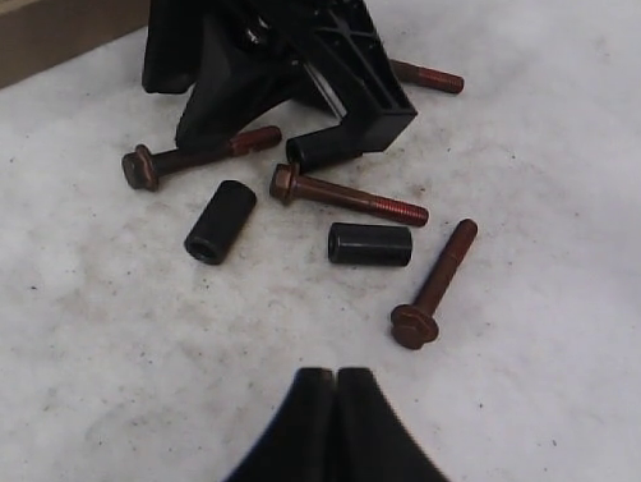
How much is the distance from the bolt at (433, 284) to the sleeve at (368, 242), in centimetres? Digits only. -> 3.3
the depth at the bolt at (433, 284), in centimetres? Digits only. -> 26.9
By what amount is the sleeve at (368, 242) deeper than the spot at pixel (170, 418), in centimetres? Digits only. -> 4.0
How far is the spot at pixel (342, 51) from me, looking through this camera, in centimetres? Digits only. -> 20.1
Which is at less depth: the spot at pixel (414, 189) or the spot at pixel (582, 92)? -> spot at pixel (414, 189)
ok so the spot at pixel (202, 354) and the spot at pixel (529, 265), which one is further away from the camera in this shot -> spot at pixel (529, 265)
